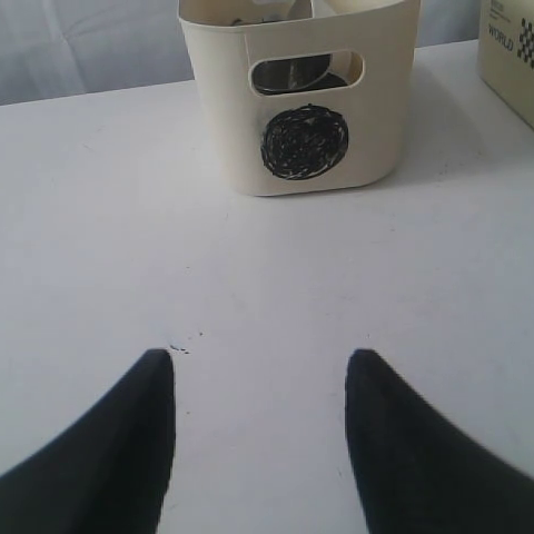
| the circle bin at (x=323, y=136) lateral side relative to the gripper | right |
| the circle bin at (x=323, y=136) forward offset from fingertips along the gripper's axis | 30.8 cm |
| the circle bin at (x=323, y=136) vertical offset from gripper line, end-effector frame | up by 0.3 cm |
